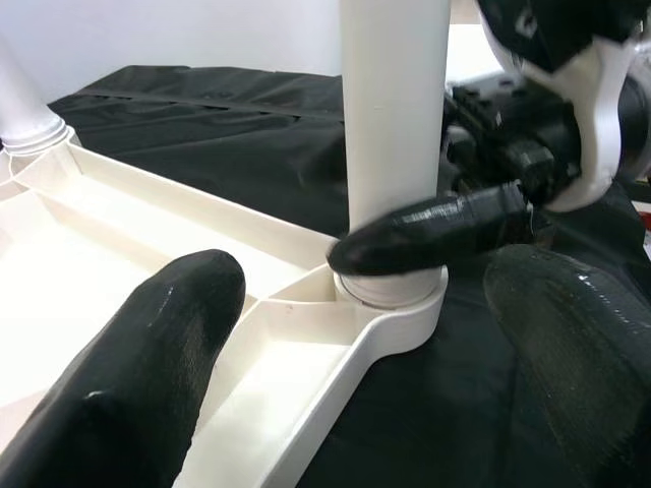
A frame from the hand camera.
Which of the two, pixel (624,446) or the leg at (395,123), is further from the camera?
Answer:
The leg at (395,123)
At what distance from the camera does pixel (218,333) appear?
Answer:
85 millimeters
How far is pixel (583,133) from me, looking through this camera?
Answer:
149 millimeters
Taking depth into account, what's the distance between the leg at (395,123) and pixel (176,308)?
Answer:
102 millimeters
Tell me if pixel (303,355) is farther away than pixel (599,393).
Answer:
Yes
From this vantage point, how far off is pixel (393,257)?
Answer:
146 millimeters
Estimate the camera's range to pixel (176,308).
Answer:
71 millimeters
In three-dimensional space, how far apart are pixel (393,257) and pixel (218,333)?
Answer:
77 millimeters
